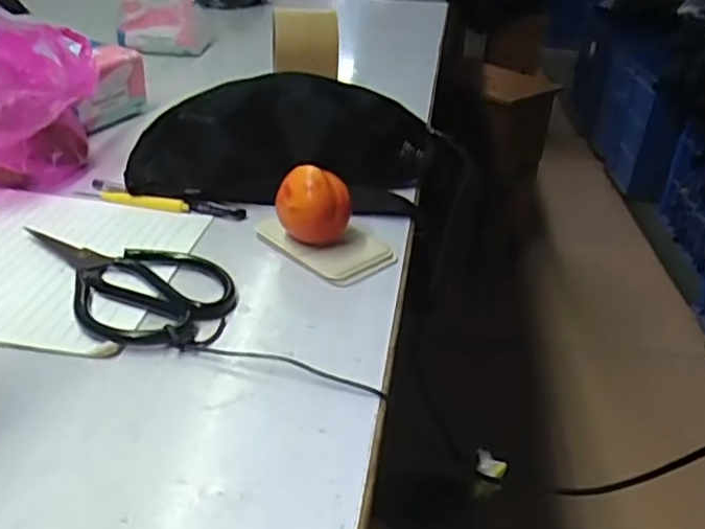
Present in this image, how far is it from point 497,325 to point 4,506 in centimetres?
191.4

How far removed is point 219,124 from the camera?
56.4cm

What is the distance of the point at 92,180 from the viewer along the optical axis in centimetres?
59.6

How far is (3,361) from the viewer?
1.304 ft

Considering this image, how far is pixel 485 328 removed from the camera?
6.957 ft

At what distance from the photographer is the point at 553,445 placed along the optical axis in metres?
1.938

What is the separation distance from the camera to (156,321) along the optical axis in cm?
43.4

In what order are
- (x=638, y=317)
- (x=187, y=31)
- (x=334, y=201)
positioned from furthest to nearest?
(x=638, y=317)
(x=187, y=31)
(x=334, y=201)

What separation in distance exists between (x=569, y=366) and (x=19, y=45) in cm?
179.8

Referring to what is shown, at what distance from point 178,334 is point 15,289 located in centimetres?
13.3

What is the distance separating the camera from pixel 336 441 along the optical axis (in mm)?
355

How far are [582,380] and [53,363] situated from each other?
1831 millimetres

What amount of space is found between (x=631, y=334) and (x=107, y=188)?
68.79 inches

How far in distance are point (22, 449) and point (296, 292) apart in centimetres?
19.9

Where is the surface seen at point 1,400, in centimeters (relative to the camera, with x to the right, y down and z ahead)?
(-19.6, 7.6, 37.2)

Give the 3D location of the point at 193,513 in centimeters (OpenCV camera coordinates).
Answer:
(-7.5, 11.8, 31.2)

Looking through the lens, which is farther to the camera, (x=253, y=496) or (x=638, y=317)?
(x=638, y=317)

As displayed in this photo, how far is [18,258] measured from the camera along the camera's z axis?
1.596 ft

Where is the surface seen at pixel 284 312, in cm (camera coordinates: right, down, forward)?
(-4.7, 3.3, 45.3)

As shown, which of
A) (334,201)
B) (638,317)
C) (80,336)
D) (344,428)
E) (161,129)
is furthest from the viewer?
(638,317)

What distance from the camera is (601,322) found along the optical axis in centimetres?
200.5

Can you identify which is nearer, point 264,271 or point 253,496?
point 253,496

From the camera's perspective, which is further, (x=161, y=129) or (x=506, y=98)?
(x=506, y=98)
